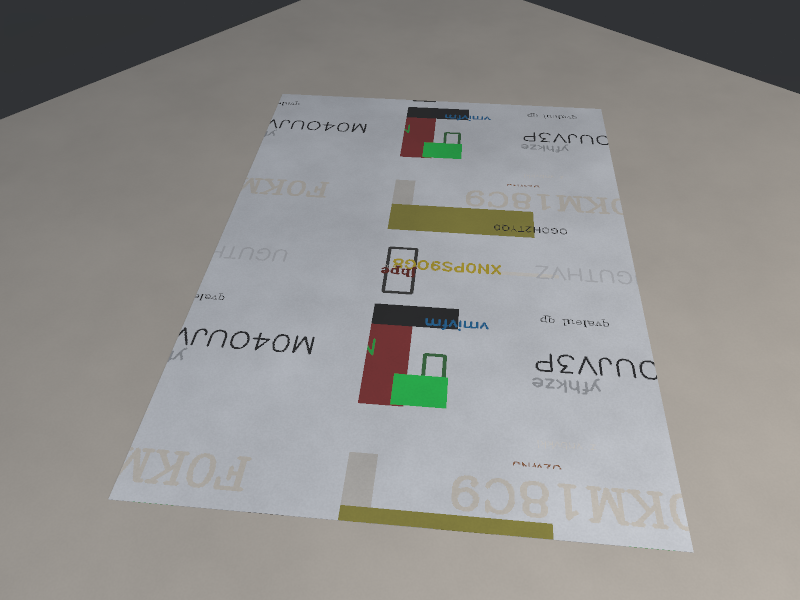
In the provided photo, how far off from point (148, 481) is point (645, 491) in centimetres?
18.5

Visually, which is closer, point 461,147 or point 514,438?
point 514,438

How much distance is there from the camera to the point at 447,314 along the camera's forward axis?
31.7cm

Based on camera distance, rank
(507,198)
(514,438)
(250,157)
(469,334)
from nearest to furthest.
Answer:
(514,438) → (469,334) → (507,198) → (250,157)

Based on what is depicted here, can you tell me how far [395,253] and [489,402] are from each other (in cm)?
10.0

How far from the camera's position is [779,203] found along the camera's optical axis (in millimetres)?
375

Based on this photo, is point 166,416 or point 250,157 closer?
point 166,416

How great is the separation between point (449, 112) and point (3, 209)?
0.267m

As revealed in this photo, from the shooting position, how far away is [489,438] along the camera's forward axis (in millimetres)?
270

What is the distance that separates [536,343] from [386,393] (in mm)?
72

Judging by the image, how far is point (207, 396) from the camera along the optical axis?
284mm

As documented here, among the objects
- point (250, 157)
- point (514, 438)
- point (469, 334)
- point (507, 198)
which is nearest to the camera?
point (514, 438)

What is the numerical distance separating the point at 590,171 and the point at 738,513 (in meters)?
0.212

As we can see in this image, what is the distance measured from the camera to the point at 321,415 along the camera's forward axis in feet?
0.910

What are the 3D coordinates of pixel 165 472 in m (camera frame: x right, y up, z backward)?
(-0.089, -0.065, -0.259)

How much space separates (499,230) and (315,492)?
0.172 metres

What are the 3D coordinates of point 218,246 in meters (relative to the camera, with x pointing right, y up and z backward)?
(-0.093, 0.027, -0.350)

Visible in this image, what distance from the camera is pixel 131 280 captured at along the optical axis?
0.333 meters

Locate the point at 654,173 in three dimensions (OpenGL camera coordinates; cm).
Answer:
(14.7, 7.3, -39.5)

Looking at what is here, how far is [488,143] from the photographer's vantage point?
41.6 cm

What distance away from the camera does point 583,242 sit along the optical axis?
35.2cm

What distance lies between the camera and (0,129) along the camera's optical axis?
42.9 cm
